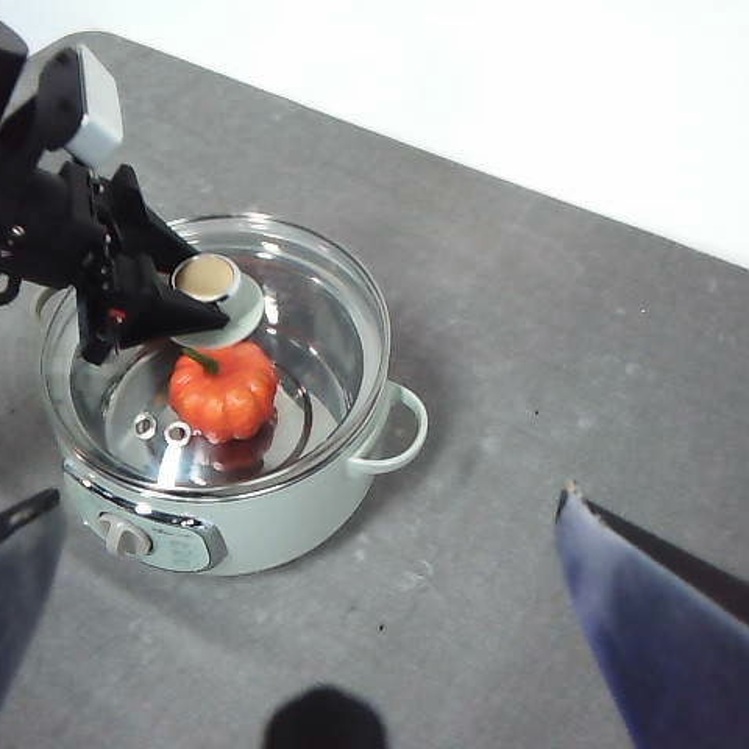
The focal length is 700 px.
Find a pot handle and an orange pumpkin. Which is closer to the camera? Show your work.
Pot handle: pixel (372, 467), depth ~ 45.1 cm
Orange pumpkin: pixel (223, 389), depth ~ 50.6 cm
Depths: 45.1 < 50.6
Closer to the camera: pot handle
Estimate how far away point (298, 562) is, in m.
0.537
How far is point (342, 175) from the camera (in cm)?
81.8
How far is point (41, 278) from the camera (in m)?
0.389
